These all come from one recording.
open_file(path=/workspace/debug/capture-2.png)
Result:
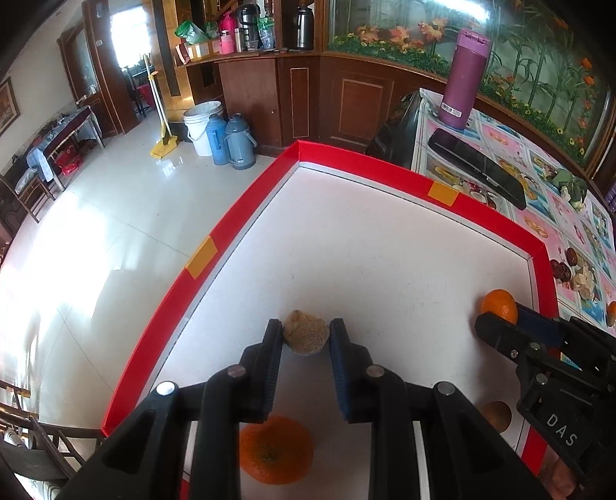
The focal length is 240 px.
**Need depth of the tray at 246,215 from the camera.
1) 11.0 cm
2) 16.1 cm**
2

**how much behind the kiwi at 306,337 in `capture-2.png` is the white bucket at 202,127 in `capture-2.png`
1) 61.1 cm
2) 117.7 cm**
2

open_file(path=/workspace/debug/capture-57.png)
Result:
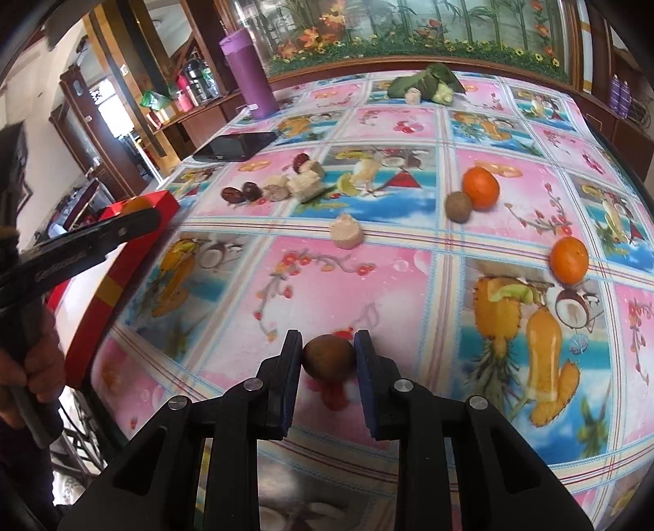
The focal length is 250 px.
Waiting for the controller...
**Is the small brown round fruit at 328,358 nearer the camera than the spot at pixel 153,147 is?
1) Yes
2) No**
1

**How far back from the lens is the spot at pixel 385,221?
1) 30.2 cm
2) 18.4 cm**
2

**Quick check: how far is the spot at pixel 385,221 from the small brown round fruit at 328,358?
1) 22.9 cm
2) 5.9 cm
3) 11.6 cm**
3

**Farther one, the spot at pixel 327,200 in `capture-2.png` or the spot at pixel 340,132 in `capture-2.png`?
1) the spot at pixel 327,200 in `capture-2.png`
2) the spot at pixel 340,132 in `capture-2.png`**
2

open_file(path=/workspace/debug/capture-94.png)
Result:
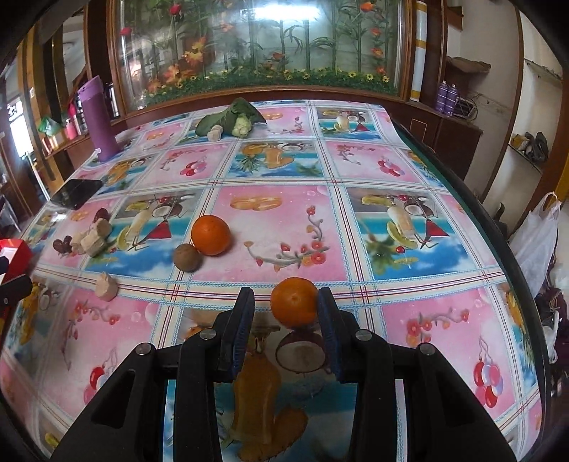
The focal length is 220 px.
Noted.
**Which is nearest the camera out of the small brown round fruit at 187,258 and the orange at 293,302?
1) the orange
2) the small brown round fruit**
1

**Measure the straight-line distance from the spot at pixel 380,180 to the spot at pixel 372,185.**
2.1 cm

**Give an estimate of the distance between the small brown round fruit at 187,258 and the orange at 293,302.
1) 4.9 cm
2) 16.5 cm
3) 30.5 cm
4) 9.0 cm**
4

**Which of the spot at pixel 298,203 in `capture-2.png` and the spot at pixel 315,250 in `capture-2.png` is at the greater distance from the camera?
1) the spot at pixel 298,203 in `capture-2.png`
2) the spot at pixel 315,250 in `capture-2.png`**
1

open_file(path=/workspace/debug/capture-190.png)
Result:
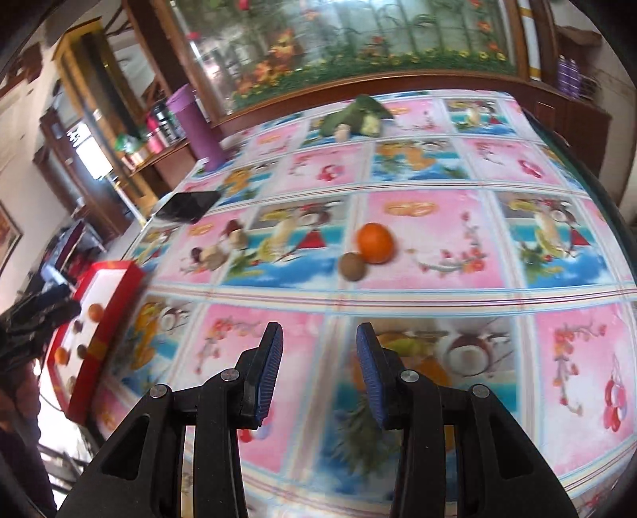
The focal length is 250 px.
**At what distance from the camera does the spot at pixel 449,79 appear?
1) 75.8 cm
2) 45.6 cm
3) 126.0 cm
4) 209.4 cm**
1

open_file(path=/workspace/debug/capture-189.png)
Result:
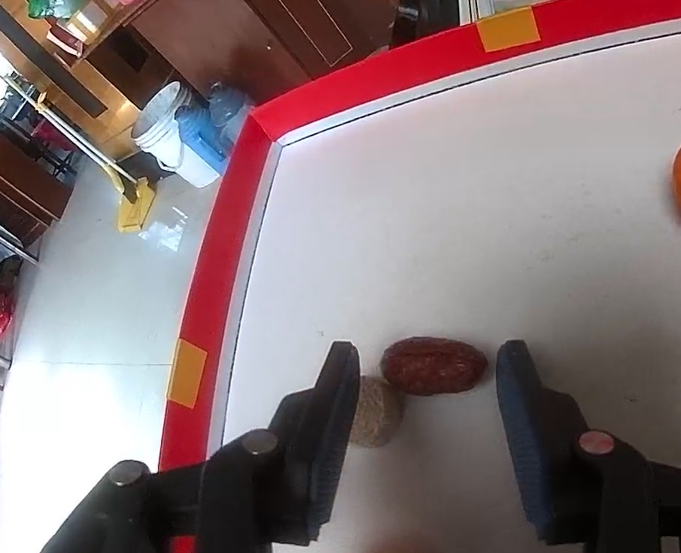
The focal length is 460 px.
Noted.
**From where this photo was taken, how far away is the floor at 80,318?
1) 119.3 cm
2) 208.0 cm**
2

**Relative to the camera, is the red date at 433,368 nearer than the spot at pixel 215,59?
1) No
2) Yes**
2

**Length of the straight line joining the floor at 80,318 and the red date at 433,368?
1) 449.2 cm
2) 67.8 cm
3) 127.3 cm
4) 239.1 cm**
4

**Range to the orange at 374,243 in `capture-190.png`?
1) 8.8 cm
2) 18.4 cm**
2

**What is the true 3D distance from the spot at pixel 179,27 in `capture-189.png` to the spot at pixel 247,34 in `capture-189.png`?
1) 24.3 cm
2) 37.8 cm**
1

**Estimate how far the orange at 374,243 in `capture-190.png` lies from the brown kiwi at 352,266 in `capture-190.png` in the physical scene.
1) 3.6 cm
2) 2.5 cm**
2

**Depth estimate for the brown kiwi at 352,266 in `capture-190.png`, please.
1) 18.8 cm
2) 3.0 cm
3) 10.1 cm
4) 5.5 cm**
1

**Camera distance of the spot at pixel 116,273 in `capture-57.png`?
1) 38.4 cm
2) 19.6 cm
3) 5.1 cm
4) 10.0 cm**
2

